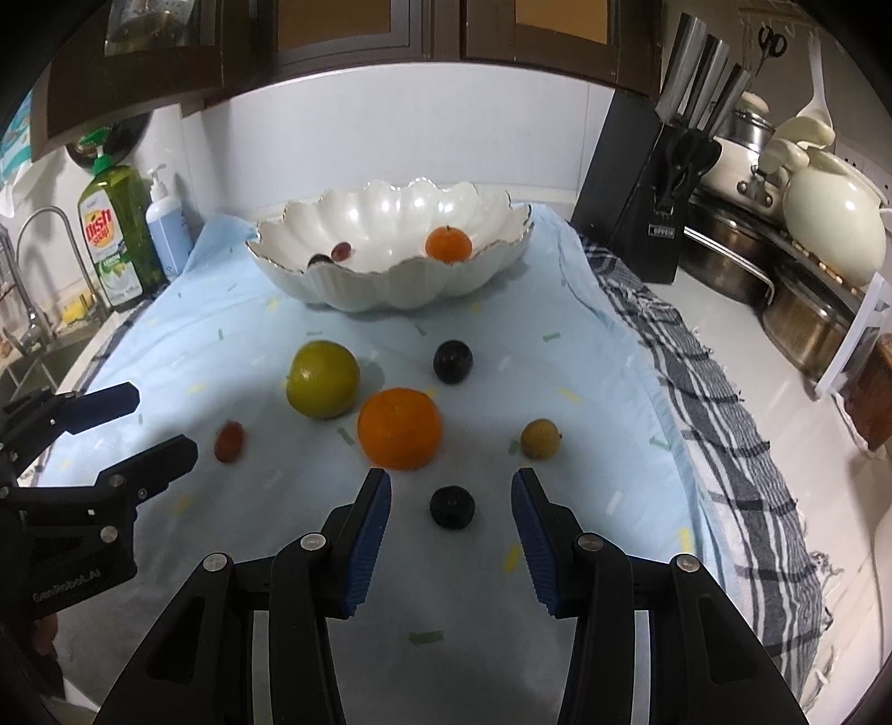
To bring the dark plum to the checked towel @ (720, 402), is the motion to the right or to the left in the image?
right
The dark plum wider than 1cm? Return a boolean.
true
